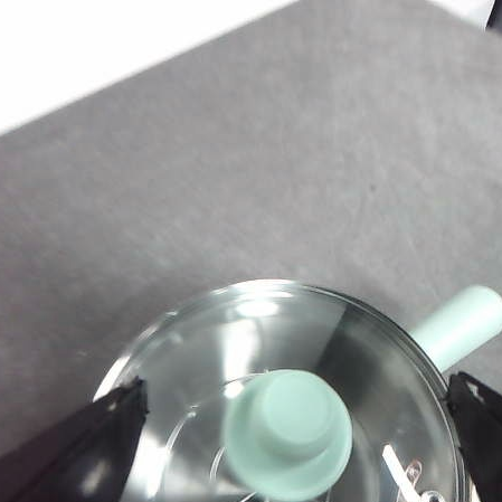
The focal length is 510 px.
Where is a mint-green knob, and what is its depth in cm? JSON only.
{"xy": [286, 425], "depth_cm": 17.5}
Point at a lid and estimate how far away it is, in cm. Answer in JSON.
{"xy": [219, 354], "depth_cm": 24.7}
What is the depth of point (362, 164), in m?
0.520
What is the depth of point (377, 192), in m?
0.500
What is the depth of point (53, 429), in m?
0.095
